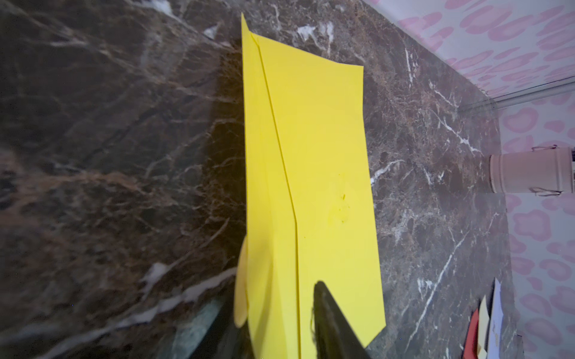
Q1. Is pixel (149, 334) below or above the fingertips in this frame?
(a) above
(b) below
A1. (b) below

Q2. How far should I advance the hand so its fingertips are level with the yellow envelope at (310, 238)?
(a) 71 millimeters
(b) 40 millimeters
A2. (b) 40 millimeters

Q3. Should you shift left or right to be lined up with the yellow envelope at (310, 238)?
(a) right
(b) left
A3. (a) right

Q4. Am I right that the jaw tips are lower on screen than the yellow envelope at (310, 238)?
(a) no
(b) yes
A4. (b) yes

